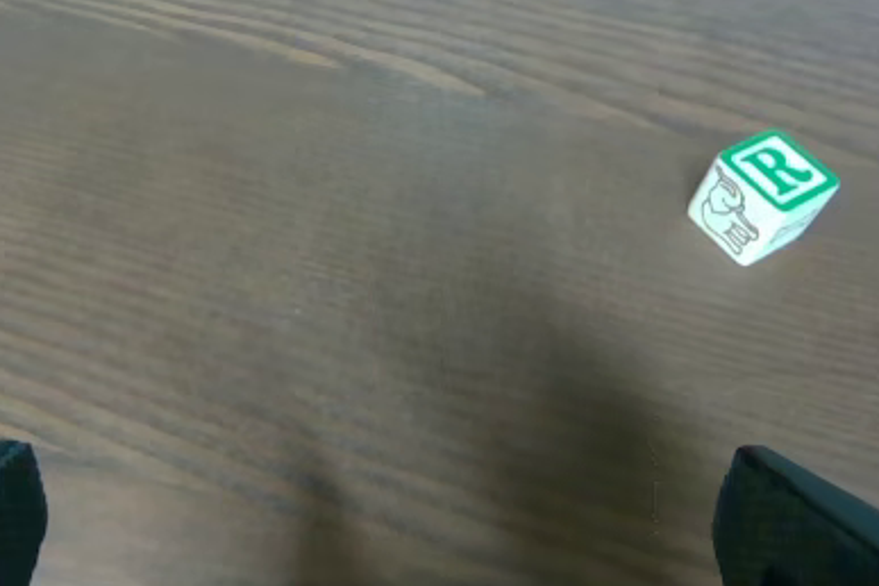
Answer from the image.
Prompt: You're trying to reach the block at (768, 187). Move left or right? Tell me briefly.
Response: Should be right.

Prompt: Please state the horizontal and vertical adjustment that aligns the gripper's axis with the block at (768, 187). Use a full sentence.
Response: It's 12.9 cm right and 2.2 cm down in the gripper's frame.

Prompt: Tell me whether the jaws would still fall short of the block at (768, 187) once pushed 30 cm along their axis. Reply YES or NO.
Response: NO

